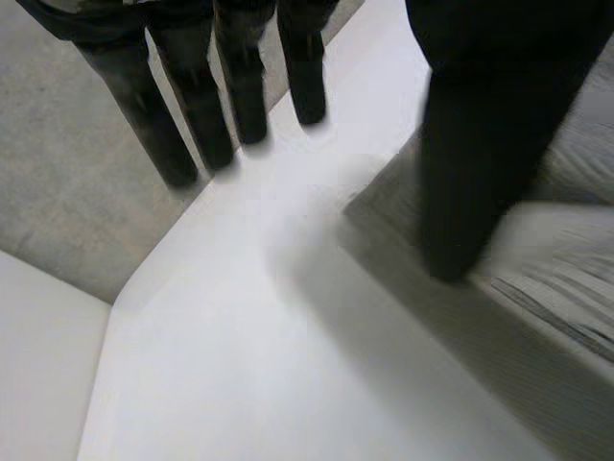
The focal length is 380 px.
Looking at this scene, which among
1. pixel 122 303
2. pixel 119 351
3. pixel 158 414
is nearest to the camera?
pixel 158 414

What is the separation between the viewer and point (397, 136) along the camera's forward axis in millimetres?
262

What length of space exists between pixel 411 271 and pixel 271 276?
0.384 ft

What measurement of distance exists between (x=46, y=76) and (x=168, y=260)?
254 mm

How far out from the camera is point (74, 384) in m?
0.391

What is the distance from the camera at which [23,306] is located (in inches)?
16.88

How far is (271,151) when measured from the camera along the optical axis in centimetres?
42.8

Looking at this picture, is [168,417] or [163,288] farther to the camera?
[163,288]

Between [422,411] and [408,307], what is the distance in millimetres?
46

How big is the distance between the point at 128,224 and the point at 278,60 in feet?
1.005

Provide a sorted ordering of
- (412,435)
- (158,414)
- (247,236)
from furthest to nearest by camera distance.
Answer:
(247,236) > (158,414) > (412,435)

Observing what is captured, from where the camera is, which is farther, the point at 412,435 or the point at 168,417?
the point at 168,417

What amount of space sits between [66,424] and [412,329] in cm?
35.6

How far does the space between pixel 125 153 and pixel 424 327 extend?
460 mm

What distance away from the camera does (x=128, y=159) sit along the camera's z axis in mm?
492

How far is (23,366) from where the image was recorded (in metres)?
0.372

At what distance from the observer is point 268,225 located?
1.058 ft

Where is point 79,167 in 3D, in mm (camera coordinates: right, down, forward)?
(-292, -84, 477)

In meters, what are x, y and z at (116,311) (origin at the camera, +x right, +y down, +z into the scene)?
(-0.258, 0.105, 0.505)

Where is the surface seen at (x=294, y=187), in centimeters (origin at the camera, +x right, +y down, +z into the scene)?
(-1.2, -4.0, 33.1)

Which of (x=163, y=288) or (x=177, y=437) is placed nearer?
(x=177, y=437)

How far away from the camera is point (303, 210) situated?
293 mm

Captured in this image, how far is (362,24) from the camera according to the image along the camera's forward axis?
1.528 feet
